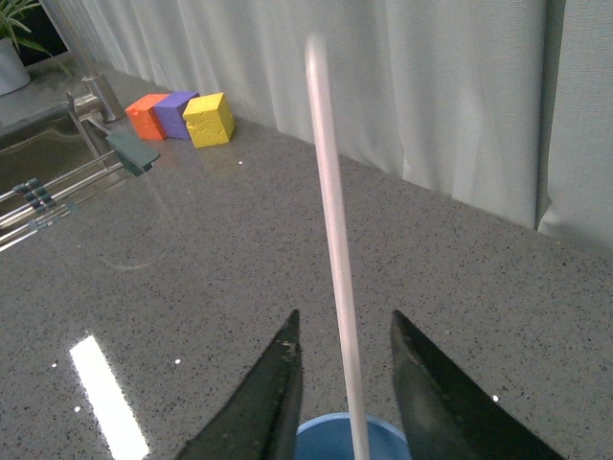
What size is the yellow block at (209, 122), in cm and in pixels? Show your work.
Physical size ≈ 8.1 cm
Edge pixels: (201, 96), (216, 144)
Apparent size = sqrt((216 - 201)^2 + (144 - 96)^2) = 50 px
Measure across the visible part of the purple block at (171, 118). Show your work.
Physical size ≈ 7.7 cm
Edge pixels: (168, 136), (178, 92)
Apparent size = sqrt((178 - 168)^2 + (136 - 92)^2) = 45 px
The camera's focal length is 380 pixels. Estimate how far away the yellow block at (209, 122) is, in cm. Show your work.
Distance from the camera = focal length * physical size / apparent size = 380 * 8.1 / 50 = 61.6 cm
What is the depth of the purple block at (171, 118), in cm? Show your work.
Distance from the camera = focal length * physical size / apparent size = 380 * 7.7 / 45 = 65.0 cm
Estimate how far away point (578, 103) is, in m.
0.25
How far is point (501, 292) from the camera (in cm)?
31.6
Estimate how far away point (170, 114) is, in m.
0.63
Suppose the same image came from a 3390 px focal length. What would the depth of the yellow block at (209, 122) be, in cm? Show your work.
Distance from the camera = focal length * physical size / apparent size = 3390 * 8.1 / 50 = 549.2 cm
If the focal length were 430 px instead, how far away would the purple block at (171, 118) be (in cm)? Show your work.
Distance from the camera = focal length * physical size / apparent size = 430 * 7.7 / 45 = 73.6 cm
